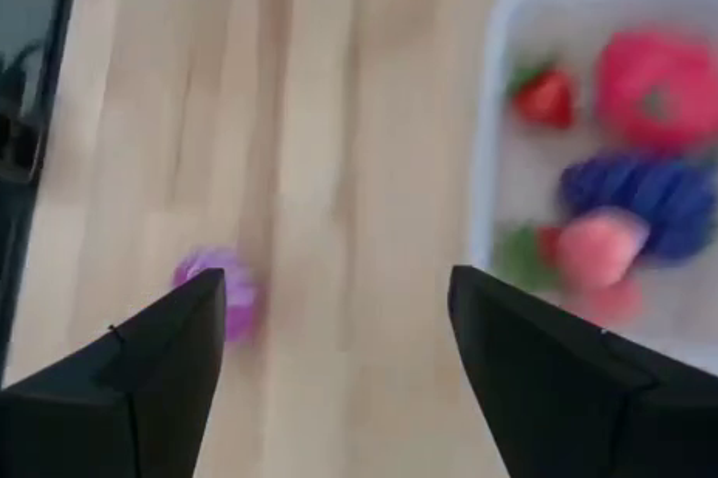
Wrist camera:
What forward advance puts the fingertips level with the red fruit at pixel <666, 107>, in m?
0.125 m in the pointing direction.
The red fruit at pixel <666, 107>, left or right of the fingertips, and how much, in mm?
Maybe 158 mm to the right.
